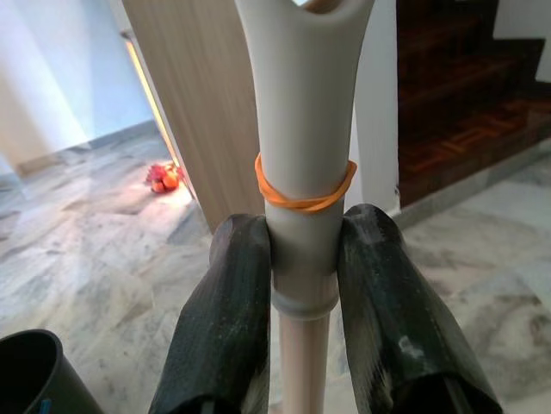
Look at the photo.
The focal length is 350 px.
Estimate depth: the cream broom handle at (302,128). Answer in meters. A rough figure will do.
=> About 0.07 m from the camera.
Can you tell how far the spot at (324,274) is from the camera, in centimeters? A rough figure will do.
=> The spot at (324,274) sits about 10 cm away.
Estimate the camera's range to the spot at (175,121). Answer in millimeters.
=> About 1243 mm from the camera.
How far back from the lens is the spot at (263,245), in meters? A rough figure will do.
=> It's 0.08 m away.
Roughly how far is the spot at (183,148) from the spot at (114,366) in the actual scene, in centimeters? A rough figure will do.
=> Roughly 75 cm in a straight line.
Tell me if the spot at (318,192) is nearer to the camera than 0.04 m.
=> no
